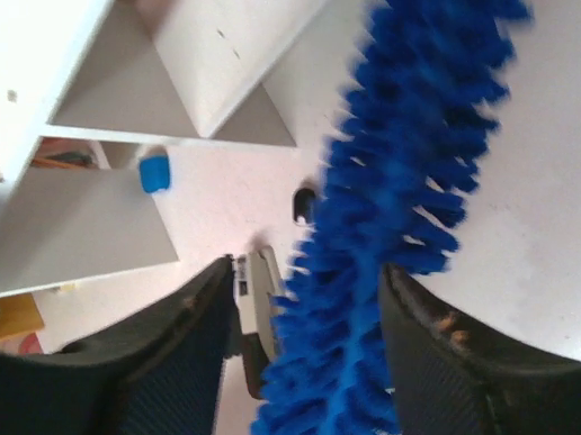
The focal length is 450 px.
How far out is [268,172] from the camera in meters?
0.482

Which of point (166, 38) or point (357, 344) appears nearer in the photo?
point (357, 344)

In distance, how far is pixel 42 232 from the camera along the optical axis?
50.0 centimetres

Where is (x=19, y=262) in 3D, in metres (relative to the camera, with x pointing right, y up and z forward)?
(-0.276, -0.046, 0.466)

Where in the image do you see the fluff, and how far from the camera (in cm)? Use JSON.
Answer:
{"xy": [404, 190], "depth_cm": 16.8}

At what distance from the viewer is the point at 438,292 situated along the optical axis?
1.206 feet

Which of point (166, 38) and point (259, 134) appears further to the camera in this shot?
point (259, 134)

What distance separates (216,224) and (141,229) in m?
0.113

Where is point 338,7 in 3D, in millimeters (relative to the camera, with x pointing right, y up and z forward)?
(45, 195, 410)

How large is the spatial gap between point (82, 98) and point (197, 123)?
86mm

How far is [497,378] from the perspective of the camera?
5.9 centimetres

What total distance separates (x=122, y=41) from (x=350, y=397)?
32.3 centimetres

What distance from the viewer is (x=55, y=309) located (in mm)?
852

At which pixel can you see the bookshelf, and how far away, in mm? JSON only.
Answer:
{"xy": [219, 45], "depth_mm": 338}

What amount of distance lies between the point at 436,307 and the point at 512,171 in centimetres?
26.4

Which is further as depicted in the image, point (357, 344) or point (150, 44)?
point (150, 44)

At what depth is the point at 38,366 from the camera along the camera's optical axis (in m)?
0.044

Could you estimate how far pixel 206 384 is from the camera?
11.1 centimetres

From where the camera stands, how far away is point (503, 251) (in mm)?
331
